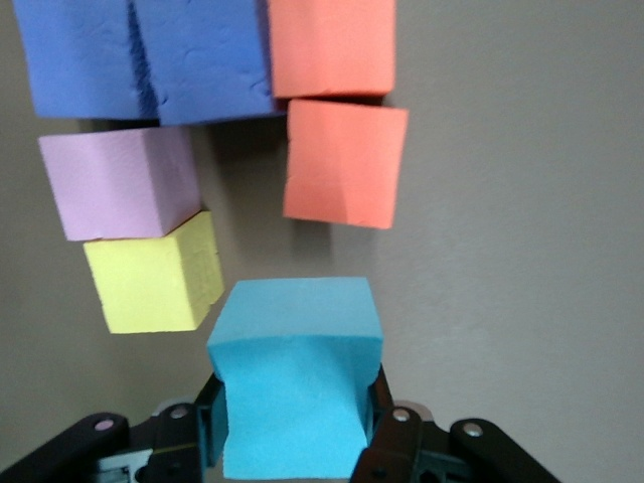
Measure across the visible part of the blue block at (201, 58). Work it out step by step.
True size ≈ 6.0 cm
Endpoints: (149, 63), (267, 52)
Size in pixels = √((267 − 149)² + (63 − 52)²) = 119 px
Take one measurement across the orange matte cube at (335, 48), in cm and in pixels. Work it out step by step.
True size ≈ 5.9 cm
Endpoints: (271, 48), (394, 48)
Size in pixels = 394 − 271 = 123 px
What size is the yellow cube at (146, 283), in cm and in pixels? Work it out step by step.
True size ≈ 7.8 cm
Endpoints: (100, 296), (219, 264)
Size in pixels = √((219 − 100)² + (296 − 264)²) = 123 px
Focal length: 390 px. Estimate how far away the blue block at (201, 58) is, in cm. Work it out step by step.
Depth = focal length × true size / size in pixels = 390 × 6.0 / 119 = 19.7 cm
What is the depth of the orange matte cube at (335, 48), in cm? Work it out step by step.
Depth = focal length × true size / size in pixels = 390 × 5.9 / 123 = 18.7 cm
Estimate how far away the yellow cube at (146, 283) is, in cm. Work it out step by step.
Depth = focal length × true size / size in pixels = 390 × 7.8 / 123 = 24.7 cm
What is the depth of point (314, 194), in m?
0.206
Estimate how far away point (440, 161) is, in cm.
25.3
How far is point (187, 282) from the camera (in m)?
0.237
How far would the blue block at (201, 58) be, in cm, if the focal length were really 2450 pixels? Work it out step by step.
Depth = focal length × true size / size in pixels = 2450 × 6.0 / 119 = 123.5 cm
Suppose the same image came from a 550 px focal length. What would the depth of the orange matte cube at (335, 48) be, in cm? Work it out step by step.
Depth = focal length × true size / size in pixels = 550 × 5.9 / 123 = 26.4 cm
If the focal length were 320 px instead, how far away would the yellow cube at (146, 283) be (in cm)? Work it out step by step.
Depth = focal length × true size / size in pixels = 320 × 7.8 / 123 = 20.3 cm
